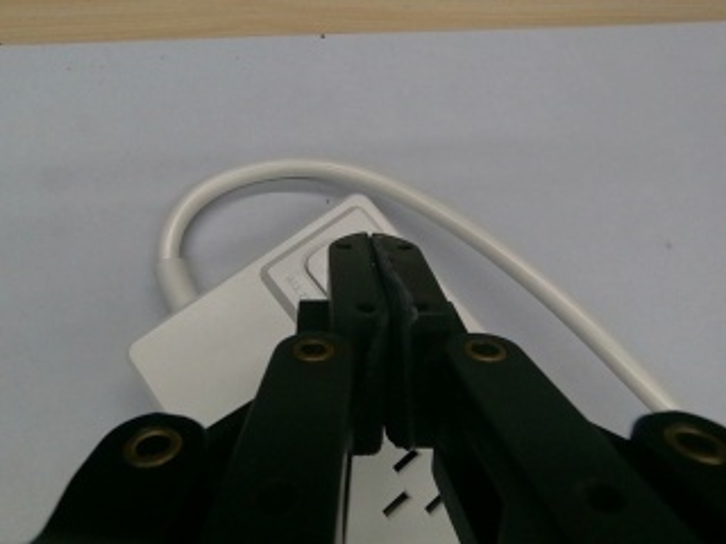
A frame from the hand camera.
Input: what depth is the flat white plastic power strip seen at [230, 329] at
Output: 13.6 cm
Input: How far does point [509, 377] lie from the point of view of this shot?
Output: 7.1 cm
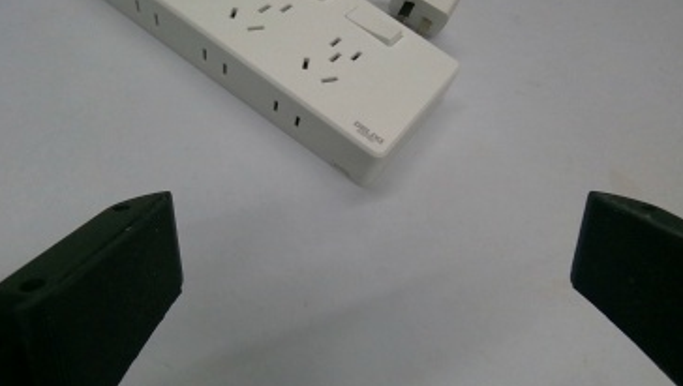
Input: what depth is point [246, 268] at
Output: 16.0 cm
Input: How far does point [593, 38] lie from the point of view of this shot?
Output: 30.8 cm
